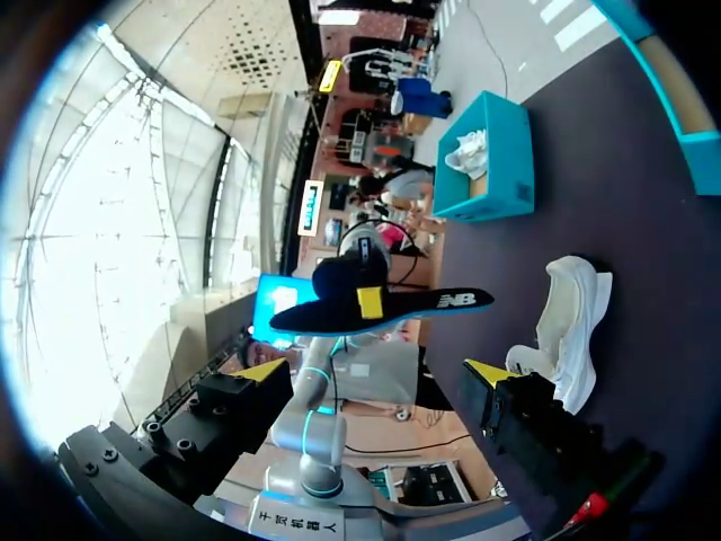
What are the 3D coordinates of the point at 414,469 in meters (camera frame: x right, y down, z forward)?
(0.344, 1.754, 1.625)

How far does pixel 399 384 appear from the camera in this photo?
1.135 meters

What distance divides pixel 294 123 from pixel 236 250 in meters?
4.160

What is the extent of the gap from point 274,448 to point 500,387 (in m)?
3.273

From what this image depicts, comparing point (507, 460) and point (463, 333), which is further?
point (463, 333)

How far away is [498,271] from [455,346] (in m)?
0.342

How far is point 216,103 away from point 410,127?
4.862m

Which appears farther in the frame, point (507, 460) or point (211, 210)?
point (211, 210)

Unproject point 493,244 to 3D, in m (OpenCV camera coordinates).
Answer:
(0.342, -0.097, 0.627)

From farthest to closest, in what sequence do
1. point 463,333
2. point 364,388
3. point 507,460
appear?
point 364,388, point 463,333, point 507,460

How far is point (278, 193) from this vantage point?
21.022 feet

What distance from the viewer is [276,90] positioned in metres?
4.509

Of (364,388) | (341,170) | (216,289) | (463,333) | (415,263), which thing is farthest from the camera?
(341,170)

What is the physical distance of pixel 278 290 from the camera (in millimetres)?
1612

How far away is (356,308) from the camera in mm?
262

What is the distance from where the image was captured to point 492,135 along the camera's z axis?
414 mm

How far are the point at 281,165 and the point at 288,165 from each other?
0.320 m

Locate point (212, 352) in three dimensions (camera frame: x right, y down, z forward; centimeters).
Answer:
(-385.2, 176.0, 440.9)

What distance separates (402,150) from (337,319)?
5.268m

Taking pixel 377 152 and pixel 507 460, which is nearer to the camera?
pixel 507 460

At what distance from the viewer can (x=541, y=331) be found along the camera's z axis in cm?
29.7

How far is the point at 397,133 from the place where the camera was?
5.009 meters

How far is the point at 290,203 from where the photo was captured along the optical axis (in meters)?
6.650
